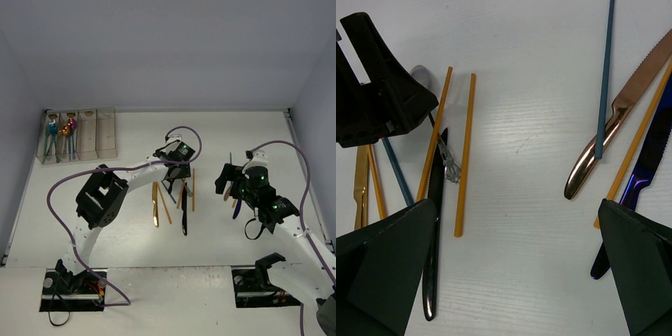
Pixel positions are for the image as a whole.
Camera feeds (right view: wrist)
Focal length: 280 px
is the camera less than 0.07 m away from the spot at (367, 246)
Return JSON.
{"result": false}
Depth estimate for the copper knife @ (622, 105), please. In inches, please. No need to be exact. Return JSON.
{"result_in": 10}
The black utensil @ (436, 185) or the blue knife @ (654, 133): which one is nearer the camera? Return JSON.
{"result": "blue knife"}
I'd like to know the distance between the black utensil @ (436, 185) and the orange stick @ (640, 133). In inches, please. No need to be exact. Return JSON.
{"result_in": 9}
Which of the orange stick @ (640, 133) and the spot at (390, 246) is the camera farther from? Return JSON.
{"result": "orange stick @ (640, 133)"}
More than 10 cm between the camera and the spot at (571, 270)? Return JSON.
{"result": true}
